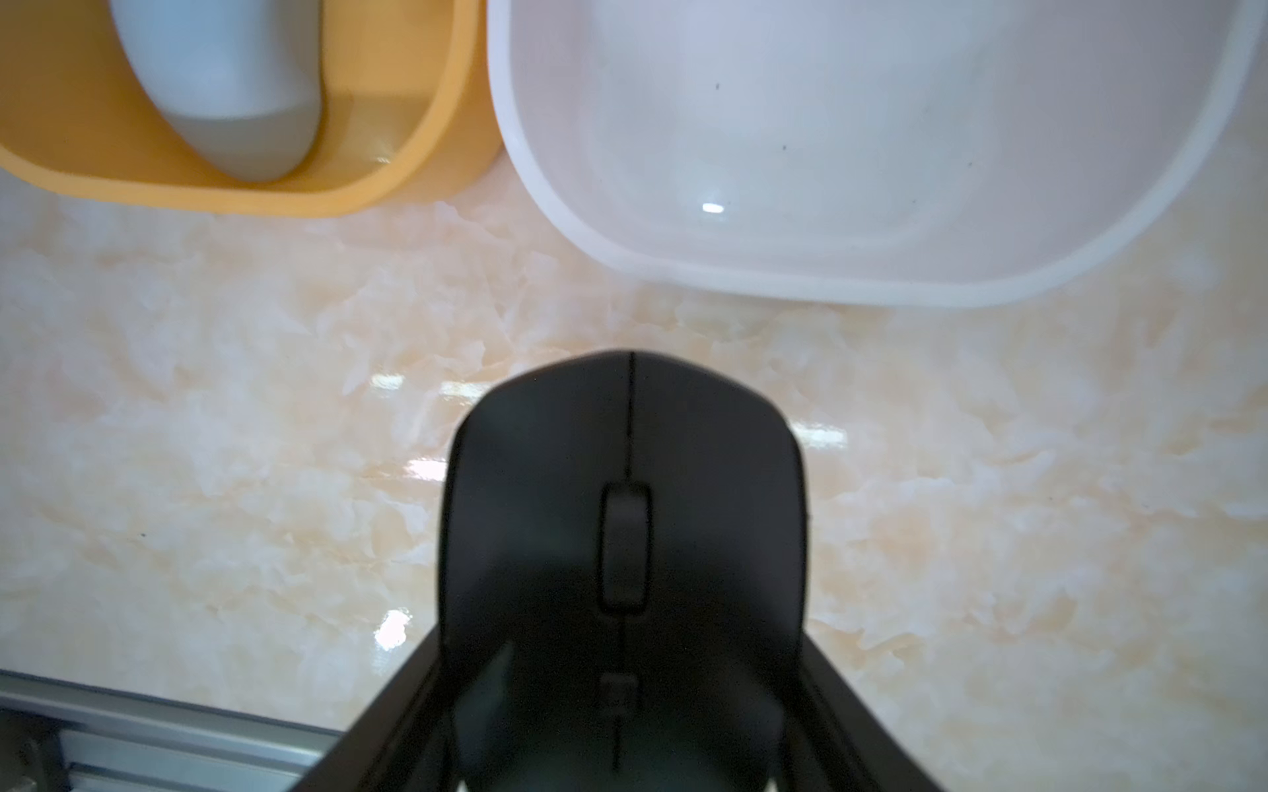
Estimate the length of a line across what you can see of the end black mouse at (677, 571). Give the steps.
Physical size ≈ 5.4 cm
Opposite edges: (439, 571), (806, 571)
Size in the image = 806 - 439 = 367 px
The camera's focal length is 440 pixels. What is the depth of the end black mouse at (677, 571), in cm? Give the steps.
Depth = focal length × physical size / size in the image = 440 × 5.4 / 367 = 6.5 cm
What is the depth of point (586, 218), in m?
0.110
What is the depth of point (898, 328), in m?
0.170
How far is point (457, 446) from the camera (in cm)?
6.5
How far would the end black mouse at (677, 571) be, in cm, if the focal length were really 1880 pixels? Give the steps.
Depth = focal length × physical size / size in the image = 1880 × 5.4 / 367 = 27.7 cm
